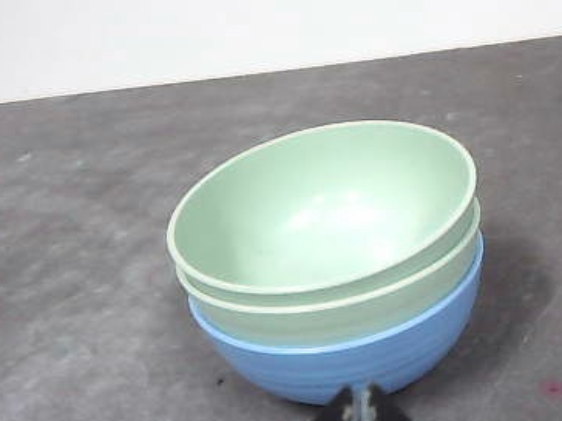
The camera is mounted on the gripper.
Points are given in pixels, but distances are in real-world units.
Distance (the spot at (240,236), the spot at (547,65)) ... 405 mm
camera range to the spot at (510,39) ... 710 mm
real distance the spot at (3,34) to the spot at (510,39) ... 583 mm
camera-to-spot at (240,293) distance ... 257 mm
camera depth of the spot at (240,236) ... 352 mm
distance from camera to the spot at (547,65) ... 625 mm
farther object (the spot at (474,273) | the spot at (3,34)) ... the spot at (3,34)
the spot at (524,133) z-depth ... 514 mm
